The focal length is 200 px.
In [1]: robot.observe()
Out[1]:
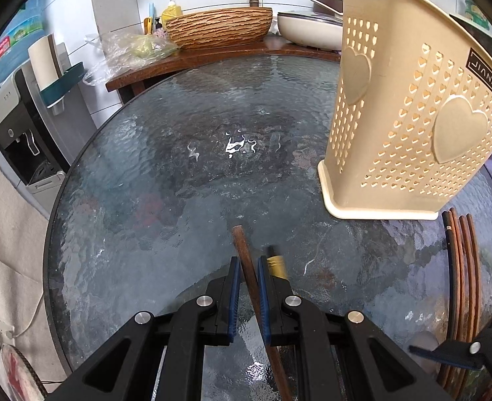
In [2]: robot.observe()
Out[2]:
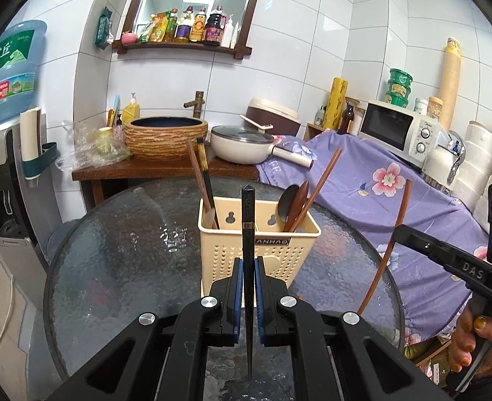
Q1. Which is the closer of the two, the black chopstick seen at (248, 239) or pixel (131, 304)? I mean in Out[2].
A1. The black chopstick seen at (248, 239).

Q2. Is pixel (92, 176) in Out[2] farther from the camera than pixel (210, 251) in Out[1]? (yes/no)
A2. Yes.

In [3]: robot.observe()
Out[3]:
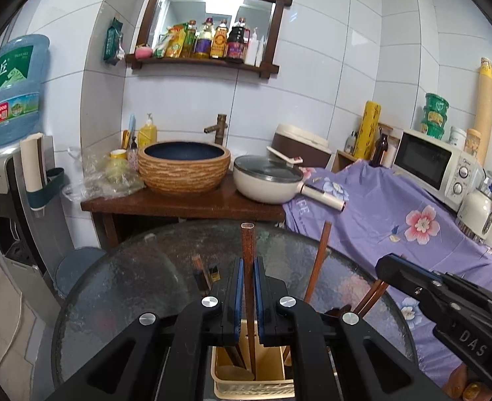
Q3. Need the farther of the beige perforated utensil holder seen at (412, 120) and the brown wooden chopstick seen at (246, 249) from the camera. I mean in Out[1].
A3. The brown wooden chopstick.

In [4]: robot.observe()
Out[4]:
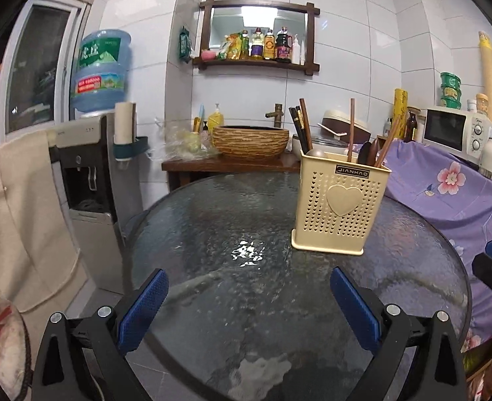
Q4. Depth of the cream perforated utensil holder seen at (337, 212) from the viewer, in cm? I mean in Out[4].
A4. 28.7 centimeters.

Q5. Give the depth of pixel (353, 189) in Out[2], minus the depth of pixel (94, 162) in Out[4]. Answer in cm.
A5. 16.4 centimeters.

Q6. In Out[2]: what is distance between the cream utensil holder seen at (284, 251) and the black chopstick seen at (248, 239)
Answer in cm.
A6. 14.4 centimeters.

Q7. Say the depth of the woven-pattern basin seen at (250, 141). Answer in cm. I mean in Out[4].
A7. 84.7 centimeters.

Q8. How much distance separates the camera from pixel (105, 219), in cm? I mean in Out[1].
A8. 16.0 centimeters.

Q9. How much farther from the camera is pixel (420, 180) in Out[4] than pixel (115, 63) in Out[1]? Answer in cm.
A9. 23.1 centimeters.

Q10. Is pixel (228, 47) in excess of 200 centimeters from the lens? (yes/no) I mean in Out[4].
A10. No.

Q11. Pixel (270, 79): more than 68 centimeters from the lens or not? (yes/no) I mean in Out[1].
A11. No.

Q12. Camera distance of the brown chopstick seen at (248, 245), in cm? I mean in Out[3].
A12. 12.5 centimeters.

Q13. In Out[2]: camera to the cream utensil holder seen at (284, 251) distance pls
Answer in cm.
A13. 23.2 centimeters.

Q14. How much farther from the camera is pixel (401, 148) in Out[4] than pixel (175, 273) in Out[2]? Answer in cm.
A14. 57.2 centimeters.

